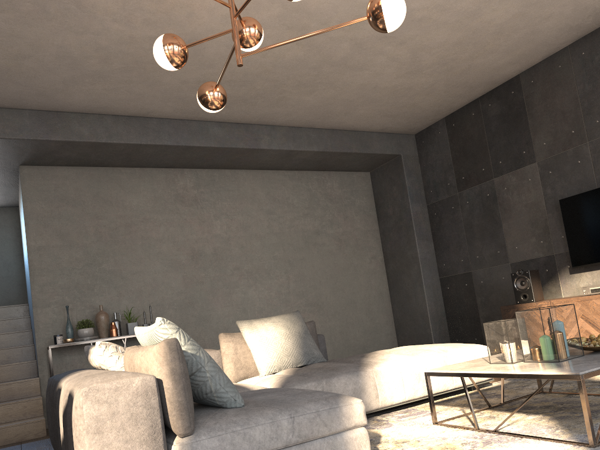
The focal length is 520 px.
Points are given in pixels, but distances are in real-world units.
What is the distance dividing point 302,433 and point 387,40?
151 inches

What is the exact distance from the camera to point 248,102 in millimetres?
5614

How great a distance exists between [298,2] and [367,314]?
4.42m

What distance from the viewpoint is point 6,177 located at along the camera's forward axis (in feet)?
19.2

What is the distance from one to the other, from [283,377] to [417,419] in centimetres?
85

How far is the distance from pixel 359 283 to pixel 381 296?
1.38ft

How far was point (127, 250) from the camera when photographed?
19.3 feet

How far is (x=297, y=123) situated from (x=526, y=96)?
2.58m

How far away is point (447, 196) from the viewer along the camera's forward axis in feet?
22.6

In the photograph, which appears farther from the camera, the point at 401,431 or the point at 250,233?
the point at 250,233

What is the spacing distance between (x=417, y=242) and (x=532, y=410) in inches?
169

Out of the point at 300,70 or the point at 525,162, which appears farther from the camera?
the point at 525,162

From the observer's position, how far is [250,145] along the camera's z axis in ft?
20.1

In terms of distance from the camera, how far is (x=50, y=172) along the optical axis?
572 cm

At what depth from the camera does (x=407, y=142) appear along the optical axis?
7.32 metres

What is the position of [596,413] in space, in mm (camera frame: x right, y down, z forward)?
(1494, 945, 2537)

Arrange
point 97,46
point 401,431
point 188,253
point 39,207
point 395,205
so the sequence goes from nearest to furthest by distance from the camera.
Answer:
point 401,431 → point 97,46 → point 39,207 → point 188,253 → point 395,205

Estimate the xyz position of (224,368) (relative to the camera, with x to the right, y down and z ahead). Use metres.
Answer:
(-0.53, 1.01, 3.59)

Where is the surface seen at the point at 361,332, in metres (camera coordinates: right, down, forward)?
(0.86, 1.50, 7.12)

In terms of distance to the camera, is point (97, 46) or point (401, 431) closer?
point (401, 431)

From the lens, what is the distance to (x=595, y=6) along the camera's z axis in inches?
188

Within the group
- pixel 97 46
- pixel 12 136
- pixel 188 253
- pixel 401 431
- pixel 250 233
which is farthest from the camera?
pixel 250 233

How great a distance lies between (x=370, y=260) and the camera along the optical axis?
7483mm
